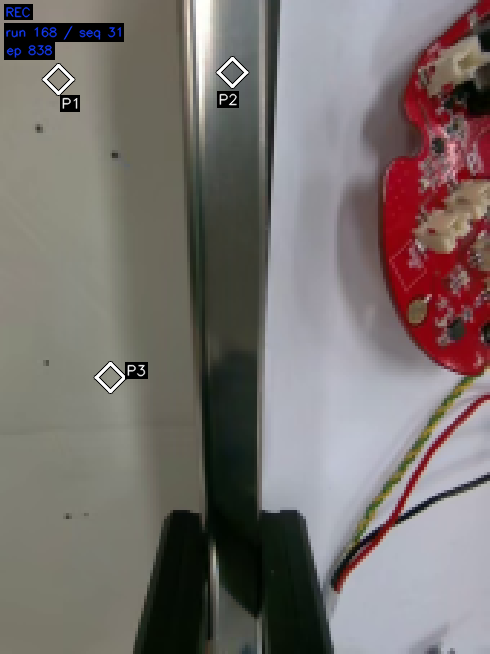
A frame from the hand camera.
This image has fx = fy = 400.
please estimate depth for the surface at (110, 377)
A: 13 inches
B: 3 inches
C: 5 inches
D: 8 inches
C
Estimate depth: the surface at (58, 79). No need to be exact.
4 inches.
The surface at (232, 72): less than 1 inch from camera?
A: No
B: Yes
A
